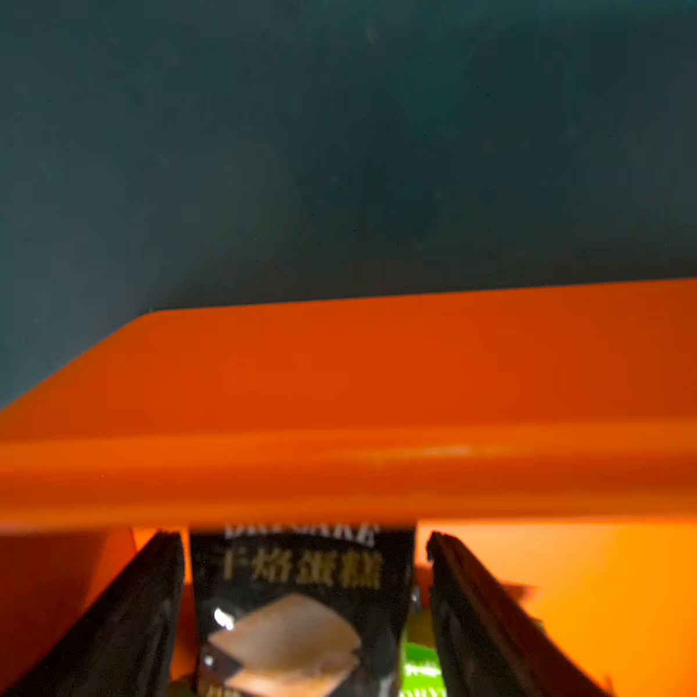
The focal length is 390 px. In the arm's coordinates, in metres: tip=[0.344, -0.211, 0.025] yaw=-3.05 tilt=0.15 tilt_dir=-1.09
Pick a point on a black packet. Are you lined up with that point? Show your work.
Black packet: at (301, 591)
Going straight down, the gripper lands at: (310, 523)
Gap right in the image ~ 0.001 m
Gap up in the image ~ 0.021 m (measured parallel to the ground, though from here the point appears below the landing spot)
Image right, in the arm's axes = (cos(yaw), sin(yaw)) = (cos(-3.05), sin(-3.05)) = (-0.996, -0.091)
Image up, in the arm's axes = (-sin(yaw), cos(yaw)) = (0.091, -0.996)
Move = gap right * image right + gap up * image up = 0.001 * (-0.996, -0.091) + 0.021 * (0.091, -0.996) = (0.001, -0.021) m
Goal = tip + move = (0.344, -0.211) + (0.001, -0.021) = (0.345, -0.232) m
Length of the move = sqrt(0.001**2 + (-0.021)**2) = 0.021 m
Lined up (within 0.02 m)? 0.021 >= 0.02, so no
